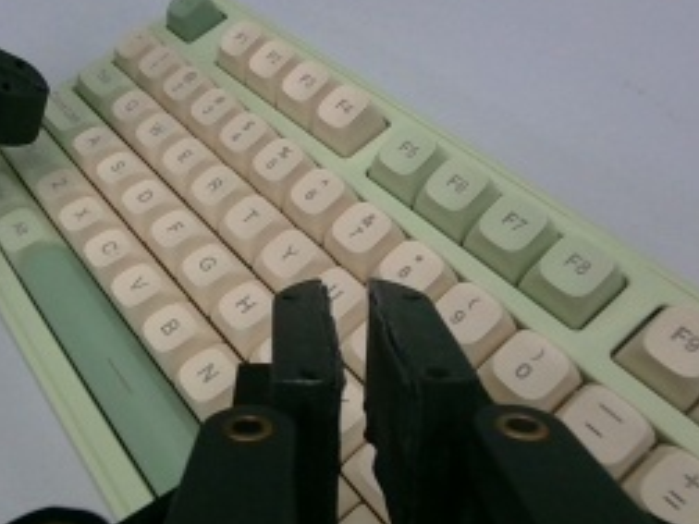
Prompt: Tell me the distance from the viewpoint to the spot at pixel 447,395. Answer in centimetres. Format: JSON
Response: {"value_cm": 7.1}

Prompt: Range to the spot at pixel 170,117 (centimetres)? Format: JSON
Response: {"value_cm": 20.8}

Prompt: Am I right that the spot at pixel 201,76 is closer to the camera than the spot at pixel 231,264, or not? Format: JSON
Response: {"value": false}

Prompt: Range to the spot at pixel 214,325 (centimetres)? Format: JSON
Response: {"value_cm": 16.4}

Prompt: Need depth of the spot at pixel 48,472 from the camera. Answer in centimetres. Format: JSON
Response: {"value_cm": 16.8}

Prompt: Is distance camera to the spot at pixel 287,70 smaller than 9.9 centimetres? Format: JSON
Response: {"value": false}

